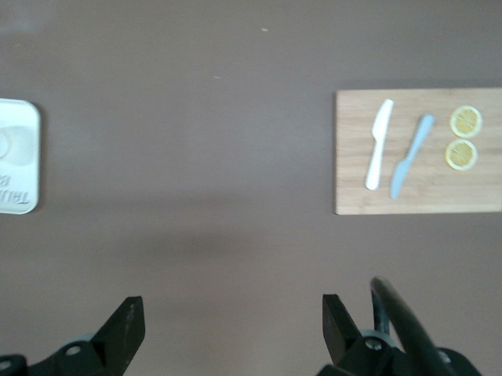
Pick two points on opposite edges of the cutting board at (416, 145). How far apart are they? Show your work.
True span ≈ 23.7 cm
Opposite edges: (416, 89), (418, 212)
Apparent span = sqrt((418 - 416)^2 + (212 - 89)^2) = 123 px
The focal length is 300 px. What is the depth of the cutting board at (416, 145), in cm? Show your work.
Depth = focal length * true span / apparent span = 300 * 23.7 / 123 = 57.8 cm
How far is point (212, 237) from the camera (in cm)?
60.6
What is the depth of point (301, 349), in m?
0.627
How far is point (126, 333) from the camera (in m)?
0.129
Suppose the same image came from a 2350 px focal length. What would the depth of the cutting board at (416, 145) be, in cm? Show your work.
Depth = focal length * true span / apparent span = 2350 * 23.7 / 123 = 452.8 cm
